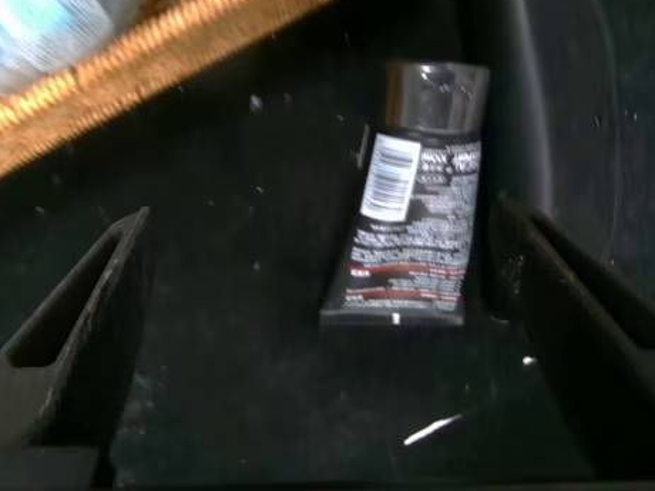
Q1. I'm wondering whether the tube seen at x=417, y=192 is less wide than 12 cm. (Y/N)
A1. Y

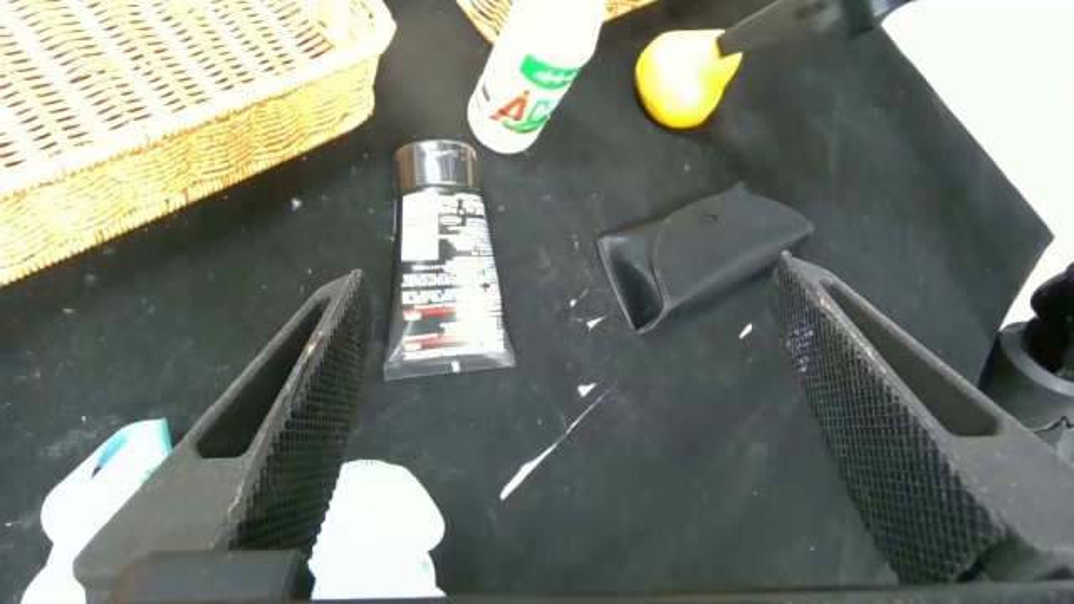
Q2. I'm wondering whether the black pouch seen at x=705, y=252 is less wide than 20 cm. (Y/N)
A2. Y

